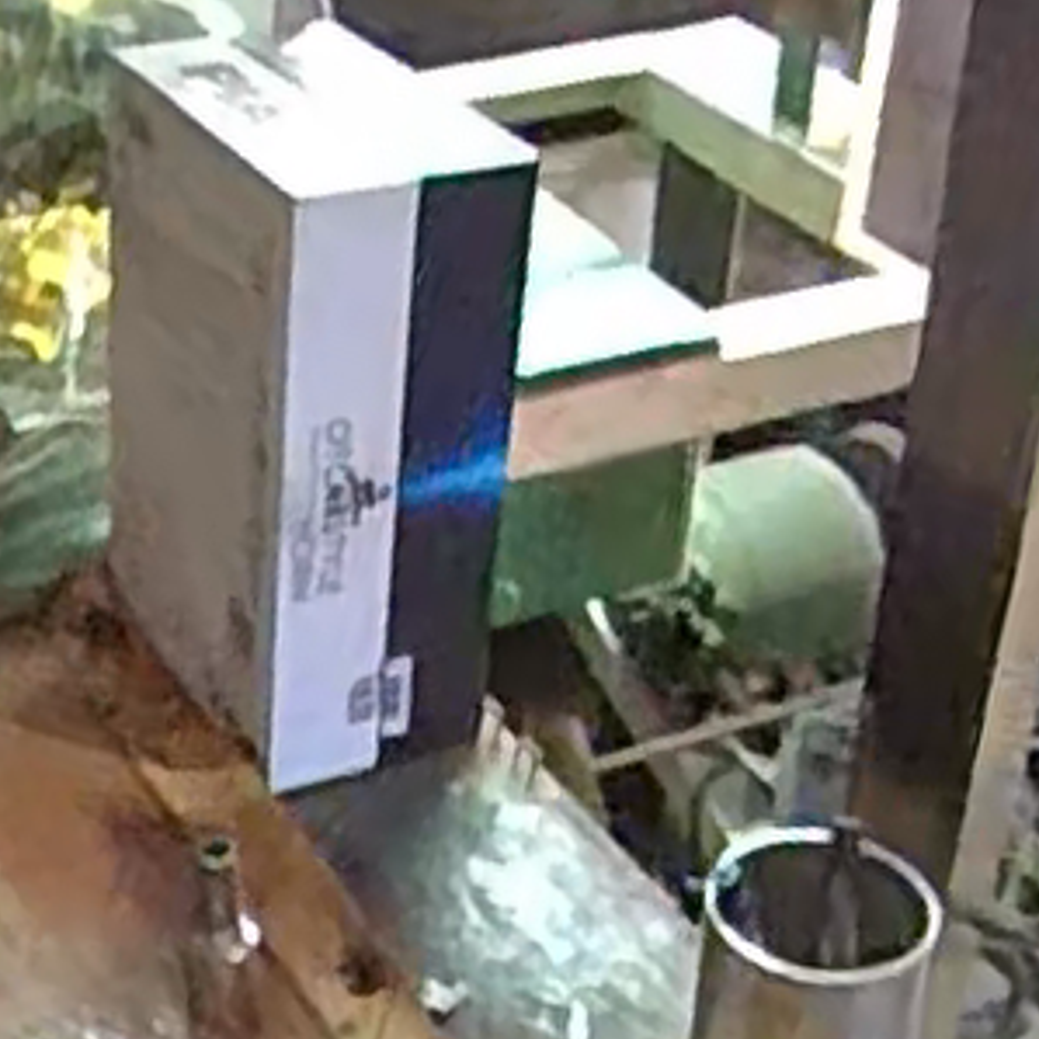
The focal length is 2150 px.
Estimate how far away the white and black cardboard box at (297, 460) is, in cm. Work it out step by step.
Edge pixels: (322, 29), (322, 789)
Actual span ≈ 25.5 cm
Span in pixels = 789 − 29 = 760 px
Distance = focal length × actual span / span in pixels = 2150 × 25.5 / 760 = 72.1 cm
